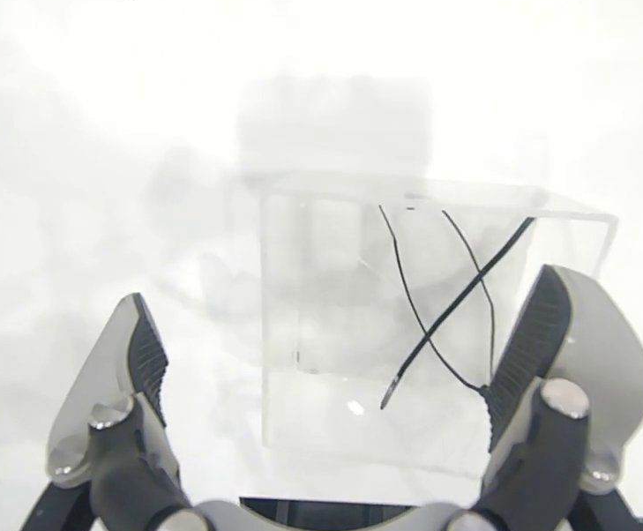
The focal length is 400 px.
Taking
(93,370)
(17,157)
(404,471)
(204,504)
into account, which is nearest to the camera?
(204,504)

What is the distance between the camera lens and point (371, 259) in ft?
0.52

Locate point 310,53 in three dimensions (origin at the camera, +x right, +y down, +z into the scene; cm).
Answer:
(-0.4, -7.3, 13.5)

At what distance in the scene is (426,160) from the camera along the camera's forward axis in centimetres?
14.2

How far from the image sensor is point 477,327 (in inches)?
6.41

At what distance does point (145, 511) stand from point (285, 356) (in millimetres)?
118

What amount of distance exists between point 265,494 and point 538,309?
0.618 ft

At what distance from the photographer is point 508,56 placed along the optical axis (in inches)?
4.95

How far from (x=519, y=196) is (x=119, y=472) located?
143 millimetres

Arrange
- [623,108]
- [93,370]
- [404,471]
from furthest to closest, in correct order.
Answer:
1. [404,471]
2. [623,108]
3. [93,370]

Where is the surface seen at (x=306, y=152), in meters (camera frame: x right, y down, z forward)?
(-0.005, -0.042, 0.147)

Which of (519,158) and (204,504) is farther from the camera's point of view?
(519,158)

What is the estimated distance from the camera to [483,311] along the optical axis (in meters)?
0.16

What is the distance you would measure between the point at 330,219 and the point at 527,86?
82 mm

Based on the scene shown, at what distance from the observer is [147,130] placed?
0.15 m

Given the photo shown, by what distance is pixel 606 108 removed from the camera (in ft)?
0.41

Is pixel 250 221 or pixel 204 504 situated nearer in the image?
pixel 204 504

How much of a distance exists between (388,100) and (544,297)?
0.276 feet

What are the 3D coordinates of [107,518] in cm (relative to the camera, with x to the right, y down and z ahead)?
(-3.5, 4.2, 6.6)

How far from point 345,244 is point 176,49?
93 millimetres

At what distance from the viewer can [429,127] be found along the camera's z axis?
137 millimetres

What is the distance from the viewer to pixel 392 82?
0.13 metres
